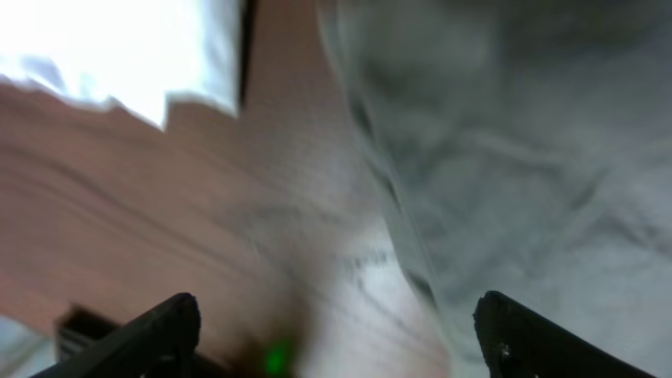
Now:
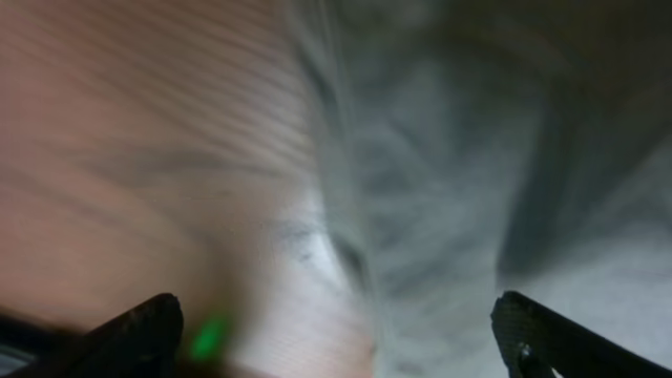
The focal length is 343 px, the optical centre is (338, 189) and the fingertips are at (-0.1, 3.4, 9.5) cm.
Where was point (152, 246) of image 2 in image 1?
[245, 277]
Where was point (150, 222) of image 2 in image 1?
[247, 258]
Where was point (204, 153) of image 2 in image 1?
[289, 207]
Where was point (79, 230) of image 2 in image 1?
[194, 265]
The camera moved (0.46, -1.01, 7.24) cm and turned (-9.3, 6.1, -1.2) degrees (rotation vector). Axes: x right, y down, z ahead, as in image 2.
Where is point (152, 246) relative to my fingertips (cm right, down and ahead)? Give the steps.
In image 1: (245, 277)
Lens distortion: small
With the camera's turn undone = (245, 277) rotated by (9.3, -6.1, 1.2) degrees = (206, 219)
Disparity in x = 206 − 152 = 54 px
Pixels from centre = 206 − 338 = -132 px
Depth = (focal length × move right − pixels from centre × move ahead) ÷ disparity = (343 × 0.46 − (-132) × 7.24) ÷ 54 = (157.78 − (-955.68)) ÷ 54 = 1113.46 ÷ 54 = 20.6 cm
Right of the camera ≈ -11.3 cm
Down from the camera ≈ 3.5 cm
Offset = (right, down, depth) − fingertips = (-11.3, 3.5, 20.6) − (-0.1, 3.4, 9.5) = (-11.2, 0.1, 11.1) cm
Is that point where the fingertips would close? no
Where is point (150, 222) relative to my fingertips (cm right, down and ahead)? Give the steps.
In image 1: (247, 258)
Lens distortion: small
With the camera's turn undone = (247, 258) rotated by (9.3, -6.1, 1.2) degrees = (208, 200)
Disparity in x = 208 − 150 = 58 px
Pixels from centre = 208 − 338 = -130 px
Depth = (focal length × move right − pixels from centre × move ahead) ÷ disparity = (343 × 0.46 − (-130) × 7.24) ÷ 58 = (157.78 − (-941.2)) ÷ 58 = 1098.98 ÷ 58 = 18.9 cm
Right of the camera = (x − centre x) × depth ÷ focal length = (150 − 338) × 18.9 ÷ 343 = -10.4 cm
Down from the camera = (y − centre y) × depth ÷ focal length = (222 − 189) × 18.9 ÷ 343 = 1.8 cm
Offset = (right, down, depth) − fingertips = (-10.4, 1.8, 18.9) − (-0.1, 3.4, 9.5) = (-10.3, -1.6, 9.4) cm
Is that point where the fingertips would close? no
